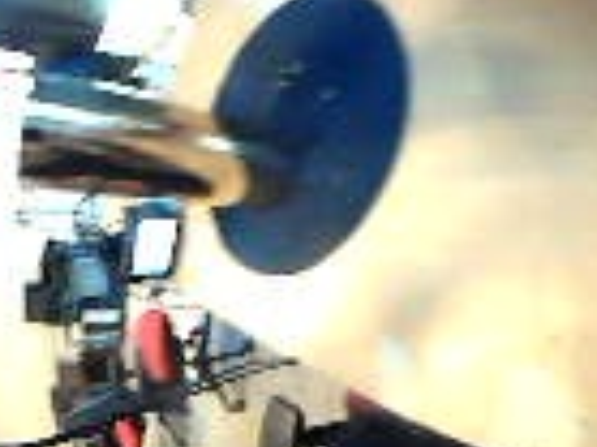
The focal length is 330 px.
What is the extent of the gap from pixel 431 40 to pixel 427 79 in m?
0.028

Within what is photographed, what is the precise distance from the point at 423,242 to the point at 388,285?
0.135 ft

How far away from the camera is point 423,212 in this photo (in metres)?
0.210

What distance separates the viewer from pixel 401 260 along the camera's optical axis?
0.223 meters

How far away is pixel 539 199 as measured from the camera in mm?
156

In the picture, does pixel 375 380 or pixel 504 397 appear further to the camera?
pixel 375 380

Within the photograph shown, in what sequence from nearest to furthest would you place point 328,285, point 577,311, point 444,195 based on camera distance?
point 577,311
point 444,195
point 328,285

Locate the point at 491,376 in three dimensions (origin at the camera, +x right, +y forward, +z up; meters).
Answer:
(0.118, 0.173, -0.092)

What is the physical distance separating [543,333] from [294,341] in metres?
0.212

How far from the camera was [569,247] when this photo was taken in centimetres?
14.4

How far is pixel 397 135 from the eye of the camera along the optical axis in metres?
0.222

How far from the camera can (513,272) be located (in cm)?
16.7

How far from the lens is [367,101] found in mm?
240

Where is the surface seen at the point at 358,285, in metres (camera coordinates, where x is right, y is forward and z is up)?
(0.046, 0.250, -0.048)

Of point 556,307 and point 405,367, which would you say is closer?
point 556,307

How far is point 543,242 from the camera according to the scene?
0.155 m

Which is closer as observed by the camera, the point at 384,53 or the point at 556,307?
the point at 556,307

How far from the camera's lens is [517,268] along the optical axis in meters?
0.166

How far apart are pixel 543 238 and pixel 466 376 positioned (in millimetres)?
97

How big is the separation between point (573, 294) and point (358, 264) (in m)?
0.147

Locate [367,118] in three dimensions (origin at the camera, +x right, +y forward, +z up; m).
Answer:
(0.052, 0.241, 0.079)

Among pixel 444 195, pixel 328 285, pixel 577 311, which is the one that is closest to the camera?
pixel 577 311

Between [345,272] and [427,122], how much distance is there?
5.02 inches
